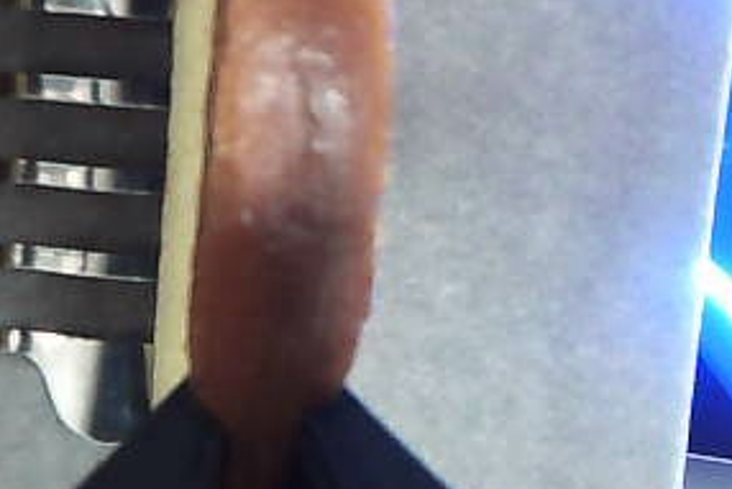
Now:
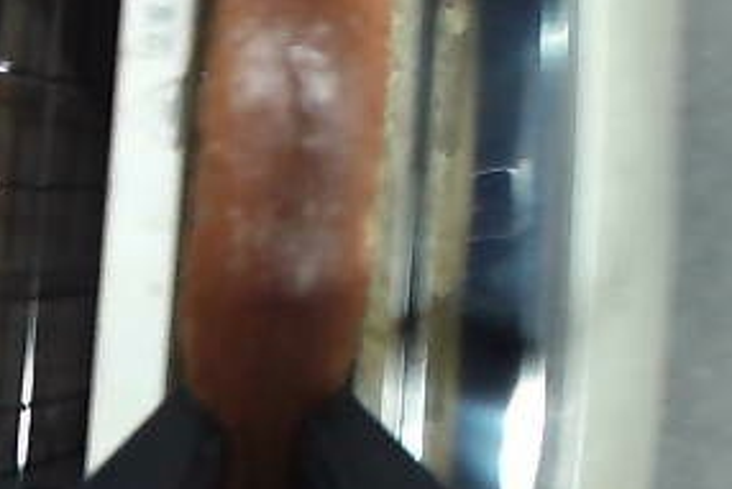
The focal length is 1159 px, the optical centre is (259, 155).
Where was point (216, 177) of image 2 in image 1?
moved
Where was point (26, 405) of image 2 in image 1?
out of view
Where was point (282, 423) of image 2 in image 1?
on the gripper
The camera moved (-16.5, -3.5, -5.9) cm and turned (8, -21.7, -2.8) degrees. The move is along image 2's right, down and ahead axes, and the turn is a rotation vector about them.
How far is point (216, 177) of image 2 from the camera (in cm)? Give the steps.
Match in image 1: it moved, so can't triangulate
Depth by eye ≈ 10.4 cm
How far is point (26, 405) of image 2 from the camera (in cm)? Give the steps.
Match in image 1: out of view, so can't triangulate
Depth by eye ≈ 26.3 cm
